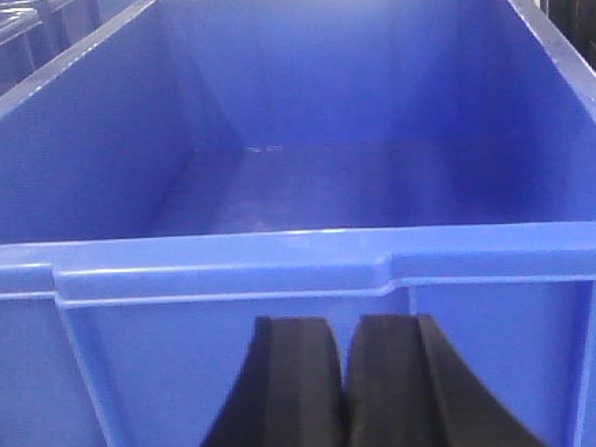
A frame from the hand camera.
Prompt: The spot at 554,241 is it farther from camera than the spot at 78,226? Reply YES or NO.
Response: NO

Prompt: Depth check: is the spot at 219,425 in front of the spot at 153,166 from the camera's point of view? Reply YES or NO.
Response: YES

Prompt: Depth to the spot at 96,60, please. Give it in millimetres. Just the number.
Response: 519

Prompt: Which is at a greater distance from the camera, the spot at 228,148 or the spot at 15,294?
Response: spot at 228,148

